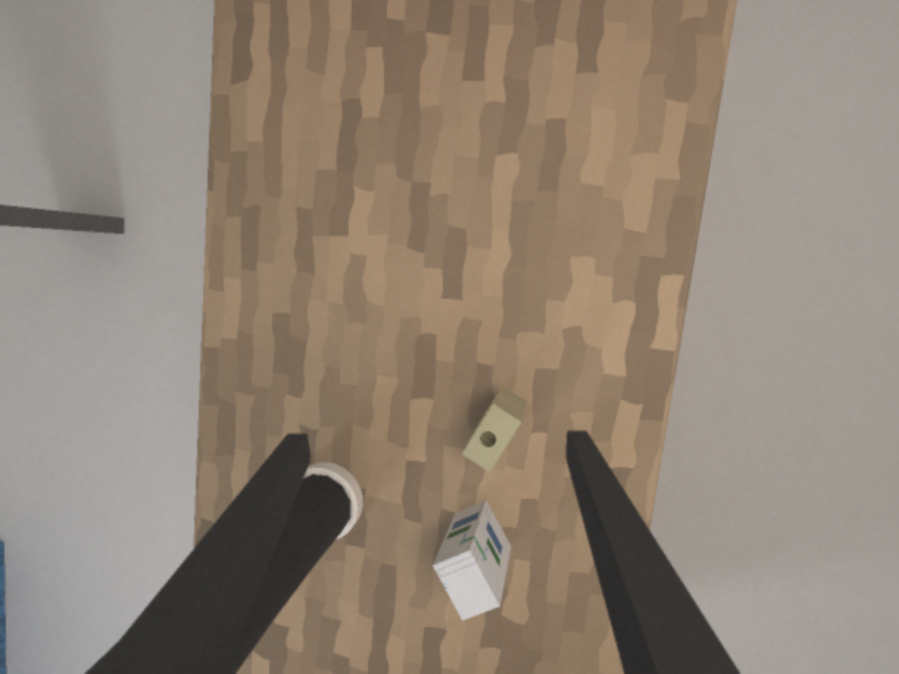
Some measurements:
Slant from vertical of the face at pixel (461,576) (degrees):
90
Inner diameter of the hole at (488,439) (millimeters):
16
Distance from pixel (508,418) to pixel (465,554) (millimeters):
132
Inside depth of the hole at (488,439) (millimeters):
24
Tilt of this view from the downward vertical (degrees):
15
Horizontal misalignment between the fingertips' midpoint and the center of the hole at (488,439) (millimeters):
113
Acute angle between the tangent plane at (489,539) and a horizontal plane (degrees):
90
